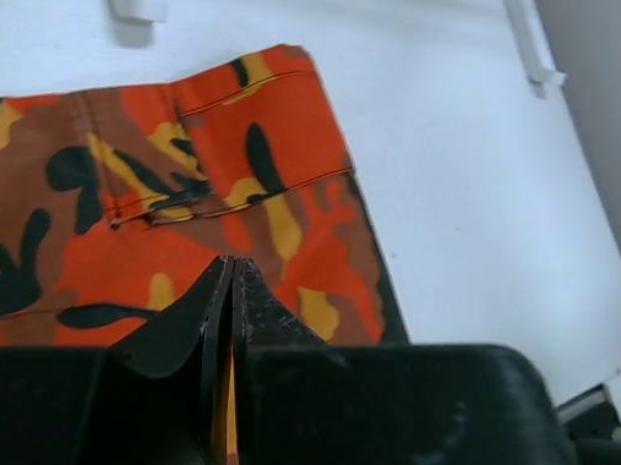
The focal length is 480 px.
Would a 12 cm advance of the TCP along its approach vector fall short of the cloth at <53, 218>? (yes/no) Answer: no
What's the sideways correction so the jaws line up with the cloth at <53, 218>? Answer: 9.6 cm to the left
